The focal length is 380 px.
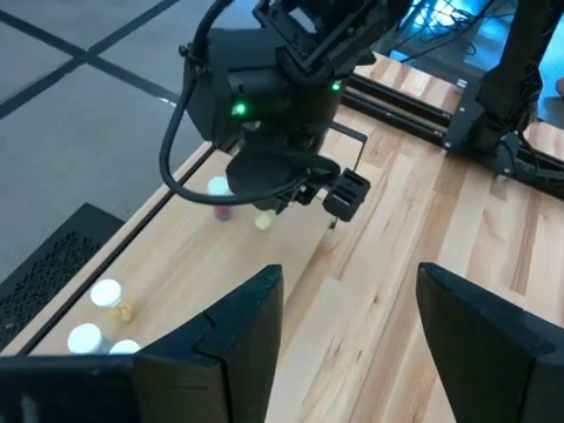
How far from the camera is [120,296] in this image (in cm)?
37.2

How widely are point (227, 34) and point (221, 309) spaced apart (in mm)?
228

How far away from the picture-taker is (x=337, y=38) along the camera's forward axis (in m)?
0.255

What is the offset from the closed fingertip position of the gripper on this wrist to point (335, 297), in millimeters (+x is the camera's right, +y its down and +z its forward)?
(51, 92, 383)

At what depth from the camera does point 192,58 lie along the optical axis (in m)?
0.273

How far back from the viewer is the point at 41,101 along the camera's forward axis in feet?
5.787

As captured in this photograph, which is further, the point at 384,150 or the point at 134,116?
the point at 134,116

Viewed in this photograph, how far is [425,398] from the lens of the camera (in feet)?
1.402

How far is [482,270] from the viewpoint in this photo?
52.4 centimetres

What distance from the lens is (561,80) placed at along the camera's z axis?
6.626 ft

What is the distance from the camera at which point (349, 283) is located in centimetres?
50.3

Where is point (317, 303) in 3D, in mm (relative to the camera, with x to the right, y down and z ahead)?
(47, 119, 486)

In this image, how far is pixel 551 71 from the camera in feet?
6.898

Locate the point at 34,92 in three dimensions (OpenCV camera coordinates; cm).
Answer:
(-110.0, -53.2, 179.3)

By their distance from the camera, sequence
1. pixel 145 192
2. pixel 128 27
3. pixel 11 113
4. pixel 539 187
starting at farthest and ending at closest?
1. pixel 128 27
2. pixel 11 113
3. pixel 145 192
4. pixel 539 187

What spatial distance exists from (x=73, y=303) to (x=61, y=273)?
0.383 m

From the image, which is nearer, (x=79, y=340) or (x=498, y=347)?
(x=498, y=347)

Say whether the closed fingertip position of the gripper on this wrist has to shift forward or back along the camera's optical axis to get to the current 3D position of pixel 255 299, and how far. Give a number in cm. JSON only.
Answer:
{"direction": "back", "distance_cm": 2.7}

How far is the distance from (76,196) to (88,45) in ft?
3.108

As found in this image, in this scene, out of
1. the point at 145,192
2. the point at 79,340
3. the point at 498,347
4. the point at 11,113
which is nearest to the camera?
the point at 498,347

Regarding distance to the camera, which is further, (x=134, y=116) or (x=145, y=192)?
(x=134, y=116)

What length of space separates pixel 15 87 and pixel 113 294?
186.7cm

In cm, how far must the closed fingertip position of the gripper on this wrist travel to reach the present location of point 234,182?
23.6

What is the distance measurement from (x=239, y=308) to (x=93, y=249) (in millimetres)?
819

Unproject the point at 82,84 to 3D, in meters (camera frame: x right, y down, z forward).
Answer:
(-0.919, -0.591, 1.845)

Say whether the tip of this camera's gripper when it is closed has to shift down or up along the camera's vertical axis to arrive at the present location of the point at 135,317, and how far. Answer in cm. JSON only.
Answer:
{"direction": "down", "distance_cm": 9.4}

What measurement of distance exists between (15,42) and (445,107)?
2.129m
